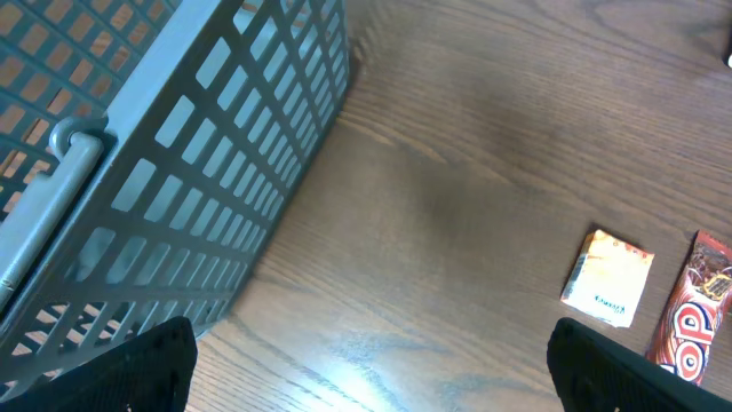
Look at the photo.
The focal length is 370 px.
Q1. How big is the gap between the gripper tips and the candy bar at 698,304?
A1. approx 14.8 inches

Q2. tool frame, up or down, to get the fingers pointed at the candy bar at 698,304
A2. down

